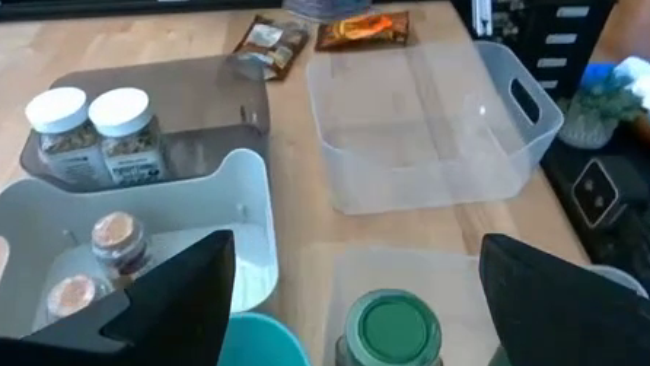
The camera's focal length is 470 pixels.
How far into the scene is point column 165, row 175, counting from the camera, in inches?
15.2

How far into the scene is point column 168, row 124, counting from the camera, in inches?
19.1

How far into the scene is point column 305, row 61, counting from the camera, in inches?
23.5

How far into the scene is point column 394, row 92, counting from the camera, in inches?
21.4

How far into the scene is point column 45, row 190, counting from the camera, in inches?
13.7

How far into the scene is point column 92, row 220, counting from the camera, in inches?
14.9

